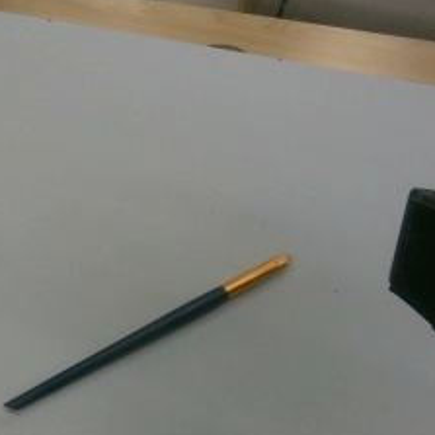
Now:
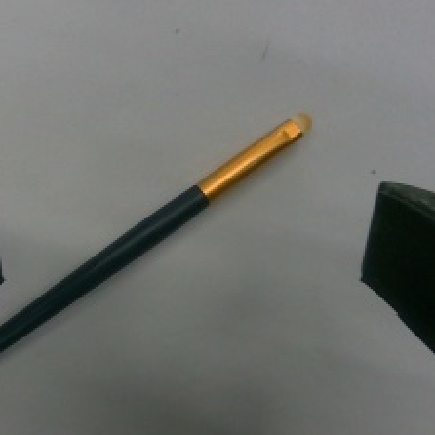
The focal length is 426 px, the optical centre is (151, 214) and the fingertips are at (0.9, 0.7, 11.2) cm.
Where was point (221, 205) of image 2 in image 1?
[237, 301]
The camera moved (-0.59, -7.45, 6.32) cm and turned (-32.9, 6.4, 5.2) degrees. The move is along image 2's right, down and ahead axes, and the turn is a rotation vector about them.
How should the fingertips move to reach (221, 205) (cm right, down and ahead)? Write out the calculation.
Same point in image 1: (237, 301)
Lens distortion: small
Corrected for the turn = (237, 301) rotated by (32.9, -6.4, -5.2) degrees = (187, 42)
Shift in y = 42 - 205 = -163 px
Pixels from centre = 42 - 214 = -172 px
Depth = (focal length * move down - pixels from centre * move ahead) / shift = (426 * (-7.45) - (-172) * 6.32) / (-163) = (-3173.7 - (-1087.04)) / (-163) = -2086.66 / (-163) = 12.8 cm
Right of the camera = (x - centre x) * depth / focal length = (221 - 151) * 12.8 / 426 = 2.1 cm
Down from the camera = (y - centre y) * depth / focal length = (205 - 214) * 12.8 / 426 = -0.3 cm
From the fingertips = (right, down, depth) - fingertips = (2.1, -0.3, 12.8) - (0.9, 0.7, 11.2) = (1.2, -1.0, 1.6) cm
Between the fingers? no
